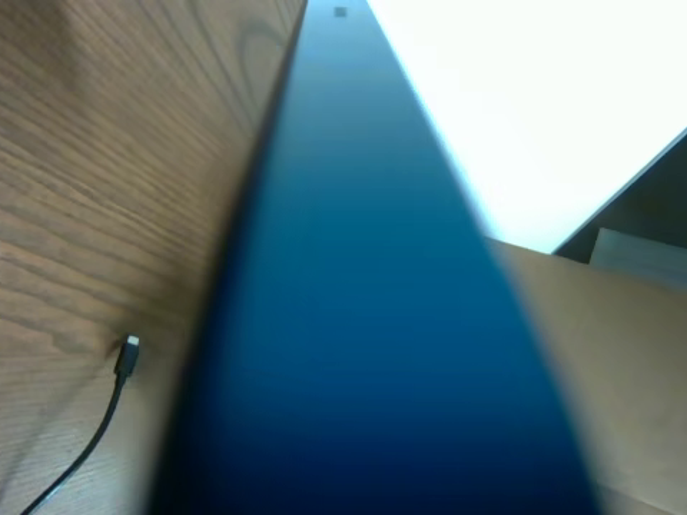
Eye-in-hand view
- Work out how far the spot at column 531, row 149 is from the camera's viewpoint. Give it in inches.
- 23.9 inches
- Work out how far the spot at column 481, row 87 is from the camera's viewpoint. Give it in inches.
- 19.7 inches
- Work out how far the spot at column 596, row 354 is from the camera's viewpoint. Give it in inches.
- 36.1 inches
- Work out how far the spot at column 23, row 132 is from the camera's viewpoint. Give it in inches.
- 8.2 inches
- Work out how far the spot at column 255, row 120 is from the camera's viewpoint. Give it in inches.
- 15.9 inches
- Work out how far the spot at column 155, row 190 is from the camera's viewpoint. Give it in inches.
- 12.1 inches
